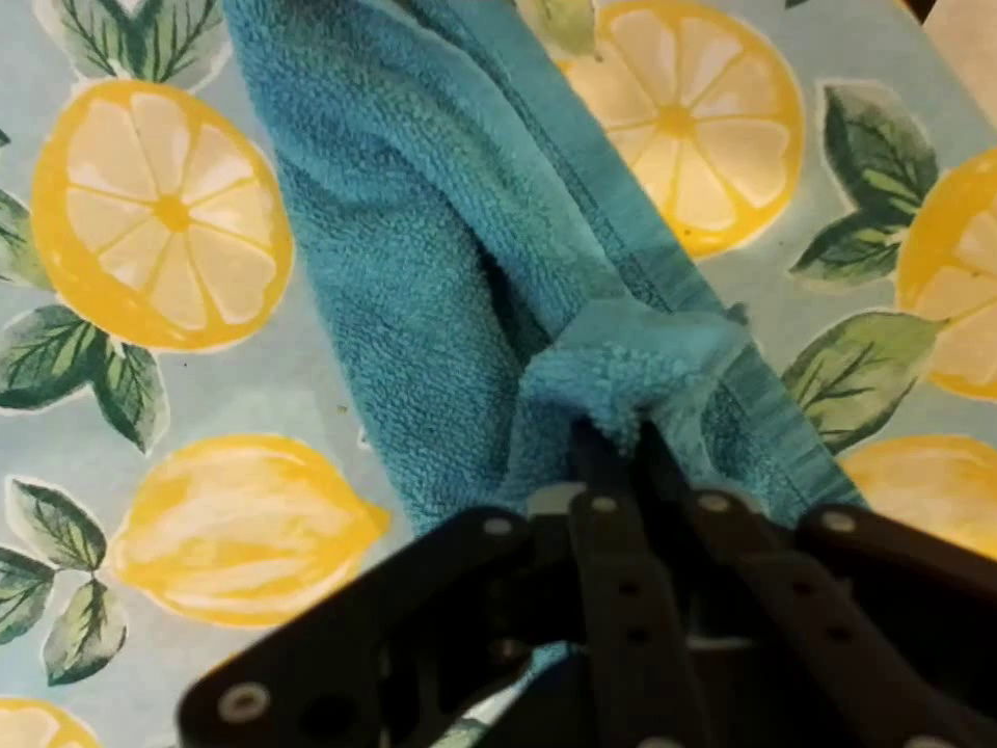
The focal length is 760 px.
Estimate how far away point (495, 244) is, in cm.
19.9
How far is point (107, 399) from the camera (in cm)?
23.8
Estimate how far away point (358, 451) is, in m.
0.242
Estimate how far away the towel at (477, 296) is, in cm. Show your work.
Actual size ≈ 10.1 cm
Opposite edges: (348, 385), (640, 186)
Size in the image = √((640 − 348)² + (385 − 186)²) = 353 px
Depth = focal length × actual size / size in the image = 760 × 10.1 / 353 = 21.7 cm
